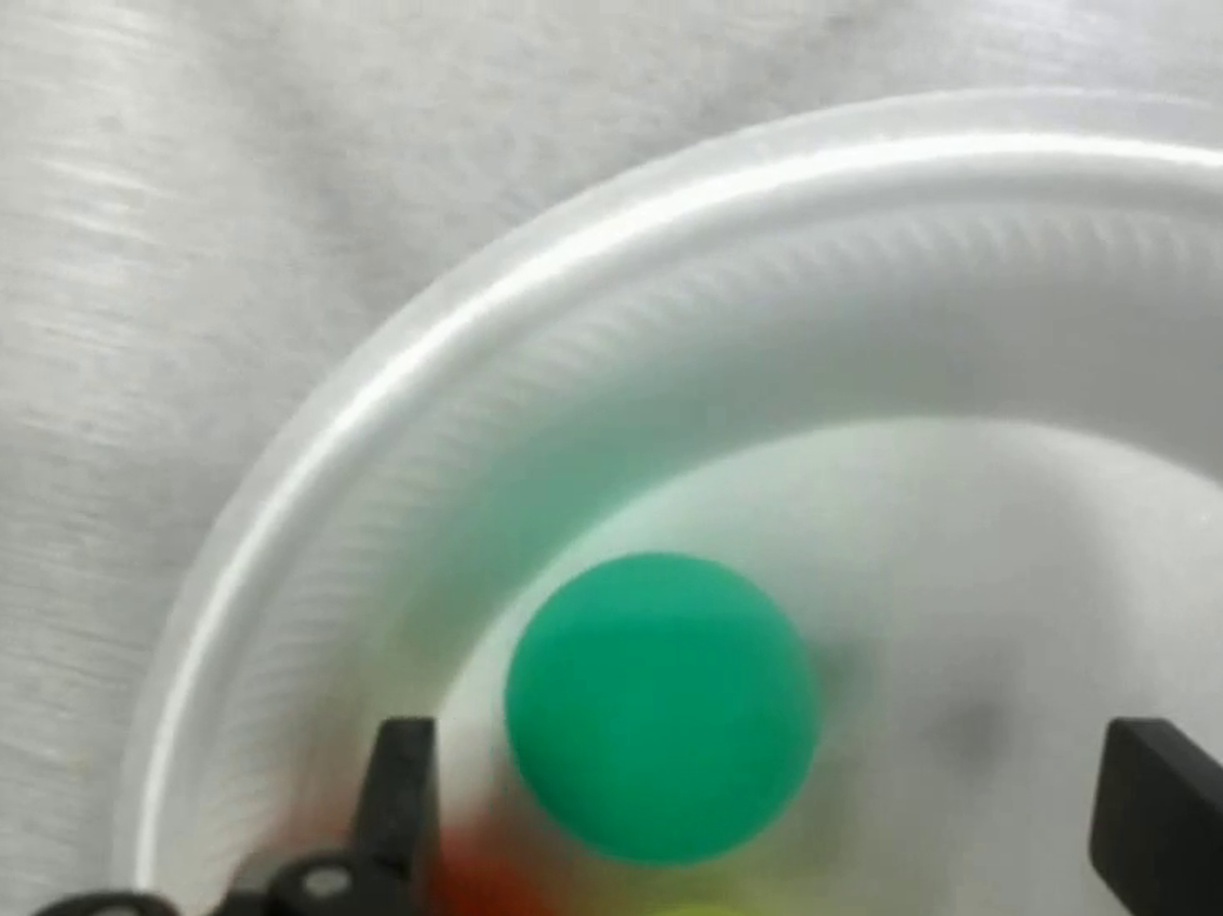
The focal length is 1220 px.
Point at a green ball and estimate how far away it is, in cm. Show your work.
Location: (663, 677)
Opposite edges: (575, 577), (747, 837)
Size in pixels = sqrt((747 - 575)**2 + (837 - 577)**2) = 312 px
Actual size ~ 4.5 cm
Distance = focal length * actual size / size in pixels = 1220 * 4.5 / 312 = 17.6 cm
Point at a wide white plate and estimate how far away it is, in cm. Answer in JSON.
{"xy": [1078, 372], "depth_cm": 15.1}
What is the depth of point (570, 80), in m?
0.161
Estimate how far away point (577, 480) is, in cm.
16.4
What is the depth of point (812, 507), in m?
0.167
